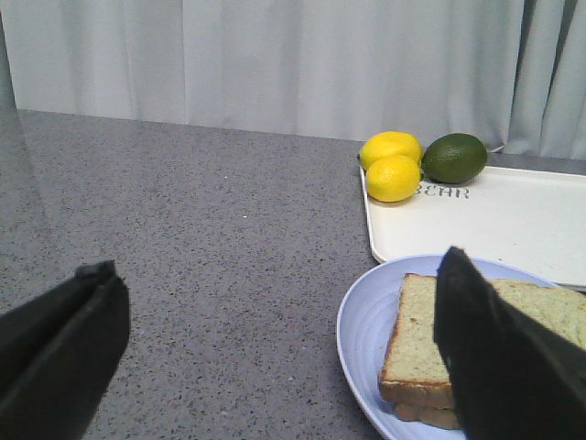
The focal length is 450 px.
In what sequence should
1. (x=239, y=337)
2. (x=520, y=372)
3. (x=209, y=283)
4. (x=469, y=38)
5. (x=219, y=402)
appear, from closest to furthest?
(x=520, y=372), (x=219, y=402), (x=239, y=337), (x=209, y=283), (x=469, y=38)

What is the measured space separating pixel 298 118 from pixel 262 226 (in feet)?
1.006

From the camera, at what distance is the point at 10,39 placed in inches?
28.00

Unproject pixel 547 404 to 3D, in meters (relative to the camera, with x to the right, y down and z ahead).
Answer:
(0.039, 0.031, 0.069)

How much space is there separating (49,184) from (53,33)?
293 mm

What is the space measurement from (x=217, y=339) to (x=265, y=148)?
39.1 cm

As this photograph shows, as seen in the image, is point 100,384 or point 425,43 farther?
point 425,43

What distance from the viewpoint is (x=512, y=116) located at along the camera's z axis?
72.4cm

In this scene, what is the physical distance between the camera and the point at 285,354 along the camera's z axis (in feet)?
1.117

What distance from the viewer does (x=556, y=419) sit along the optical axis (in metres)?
0.067

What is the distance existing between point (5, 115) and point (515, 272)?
0.782 metres

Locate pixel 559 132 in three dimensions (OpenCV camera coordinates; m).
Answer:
(0.428, -0.108, 0.728)

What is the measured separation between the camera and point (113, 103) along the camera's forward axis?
2.457 ft

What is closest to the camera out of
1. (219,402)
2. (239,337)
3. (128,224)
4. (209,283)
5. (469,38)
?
(219,402)

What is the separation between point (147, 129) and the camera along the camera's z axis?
0.730m

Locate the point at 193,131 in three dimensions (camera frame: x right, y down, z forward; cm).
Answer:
(-16.4, -11.2, 73.9)

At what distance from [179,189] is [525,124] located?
0.549m

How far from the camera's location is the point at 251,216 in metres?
0.513

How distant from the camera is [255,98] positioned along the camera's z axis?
733mm

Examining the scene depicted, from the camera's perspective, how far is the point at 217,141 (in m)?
0.705

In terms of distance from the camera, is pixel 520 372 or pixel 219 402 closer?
pixel 520 372

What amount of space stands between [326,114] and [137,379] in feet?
1.742

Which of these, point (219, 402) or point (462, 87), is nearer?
point (219, 402)
